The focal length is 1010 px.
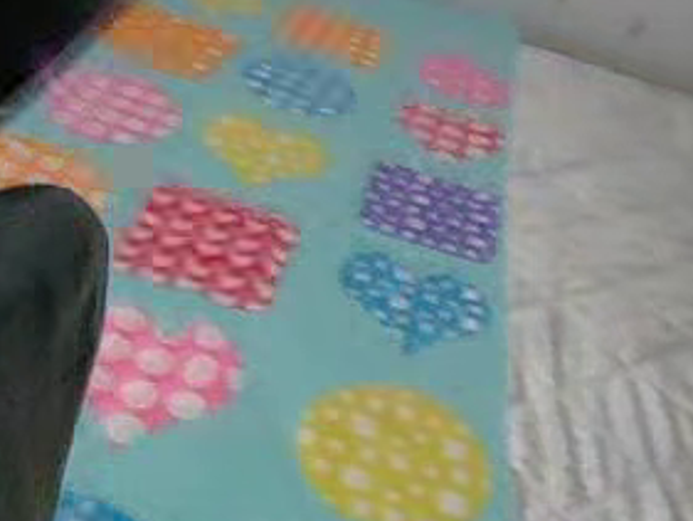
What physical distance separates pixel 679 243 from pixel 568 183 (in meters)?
0.13

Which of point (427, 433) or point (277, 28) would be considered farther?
point (277, 28)

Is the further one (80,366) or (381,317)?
(381,317)

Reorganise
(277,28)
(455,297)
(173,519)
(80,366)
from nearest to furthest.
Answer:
(80,366), (173,519), (455,297), (277,28)

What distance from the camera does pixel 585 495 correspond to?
2.191ft

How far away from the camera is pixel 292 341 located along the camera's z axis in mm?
716

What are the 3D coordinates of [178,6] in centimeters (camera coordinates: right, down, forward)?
(-19.1, -29.0, 112.9)

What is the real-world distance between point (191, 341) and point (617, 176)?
59.7 cm

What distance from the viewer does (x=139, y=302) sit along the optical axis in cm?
70.8

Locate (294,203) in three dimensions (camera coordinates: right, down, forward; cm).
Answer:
(-4.4, -5.0, 86.8)

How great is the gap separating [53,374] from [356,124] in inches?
37.24

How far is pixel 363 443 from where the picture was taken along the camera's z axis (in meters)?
0.65

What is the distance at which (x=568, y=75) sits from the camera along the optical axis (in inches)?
51.92

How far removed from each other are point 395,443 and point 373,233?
0.25 m

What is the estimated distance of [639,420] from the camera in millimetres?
749

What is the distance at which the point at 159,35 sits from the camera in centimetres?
105.2

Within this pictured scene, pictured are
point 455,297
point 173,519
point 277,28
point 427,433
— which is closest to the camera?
point 173,519

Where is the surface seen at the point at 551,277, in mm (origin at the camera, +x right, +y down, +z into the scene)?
(180, 14, 885)

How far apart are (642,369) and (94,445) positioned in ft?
1.43

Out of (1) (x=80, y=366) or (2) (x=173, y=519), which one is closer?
(1) (x=80, y=366)

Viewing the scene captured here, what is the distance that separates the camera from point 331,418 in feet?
2.18

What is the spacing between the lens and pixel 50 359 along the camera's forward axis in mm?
84
